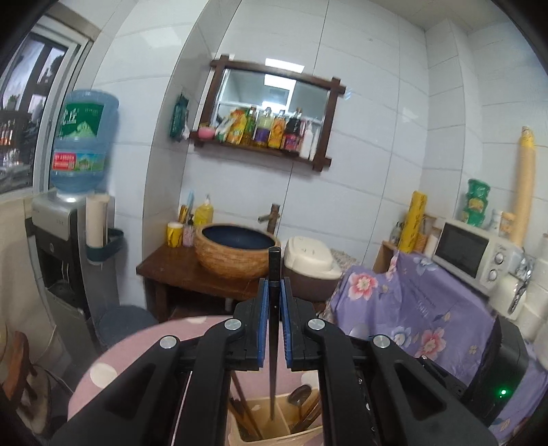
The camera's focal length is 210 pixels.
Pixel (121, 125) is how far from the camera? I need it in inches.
Approximately 24.2 inches.
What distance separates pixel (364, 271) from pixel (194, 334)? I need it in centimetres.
Approximately 73.3 centimetres.
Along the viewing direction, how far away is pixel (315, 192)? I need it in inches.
Approximately 45.3 inches.
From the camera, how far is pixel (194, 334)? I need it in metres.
Approximately 0.482 metres.
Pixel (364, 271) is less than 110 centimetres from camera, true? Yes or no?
Yes.
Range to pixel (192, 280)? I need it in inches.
Approximately 29.4 inches.
